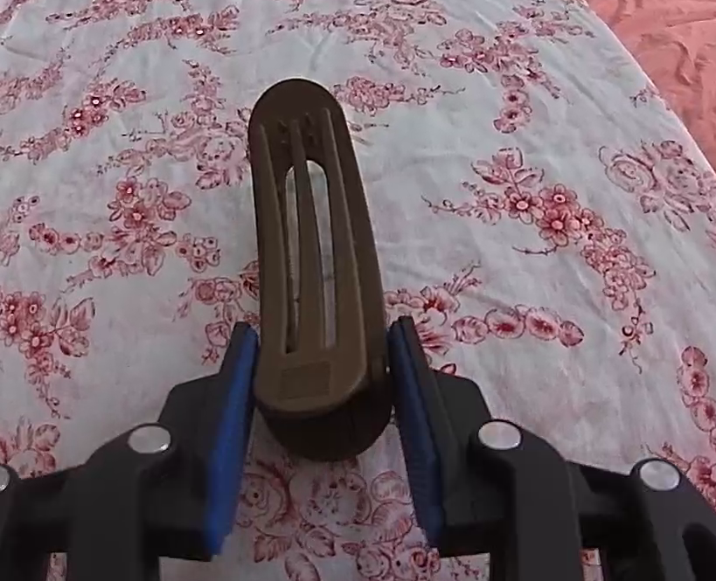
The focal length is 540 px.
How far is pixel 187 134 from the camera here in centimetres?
18.0

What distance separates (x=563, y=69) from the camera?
0.18 meters

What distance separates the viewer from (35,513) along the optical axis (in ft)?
0.21

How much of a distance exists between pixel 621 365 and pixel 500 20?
0.16 meters

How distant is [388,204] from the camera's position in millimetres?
158

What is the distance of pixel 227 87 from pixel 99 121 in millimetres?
55

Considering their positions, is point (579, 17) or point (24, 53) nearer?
point (579, 17)

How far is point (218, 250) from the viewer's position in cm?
15.4

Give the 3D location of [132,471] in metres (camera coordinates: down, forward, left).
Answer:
(0.027, 0.069, 0.031)

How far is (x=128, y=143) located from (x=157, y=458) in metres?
0.14

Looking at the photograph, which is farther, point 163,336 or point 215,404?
point 163,336

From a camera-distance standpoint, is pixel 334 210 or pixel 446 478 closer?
pixel 446 478

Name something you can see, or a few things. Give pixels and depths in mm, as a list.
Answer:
- brown clip [316,269]: 129 mm

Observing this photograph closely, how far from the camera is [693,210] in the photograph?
0.486 feet

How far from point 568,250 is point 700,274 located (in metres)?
0.04

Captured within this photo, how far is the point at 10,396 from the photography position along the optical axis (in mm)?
132

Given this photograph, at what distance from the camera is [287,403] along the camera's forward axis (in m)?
0.10

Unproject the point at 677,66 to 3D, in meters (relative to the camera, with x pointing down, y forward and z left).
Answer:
(-0.258, 0.538, -0.404)
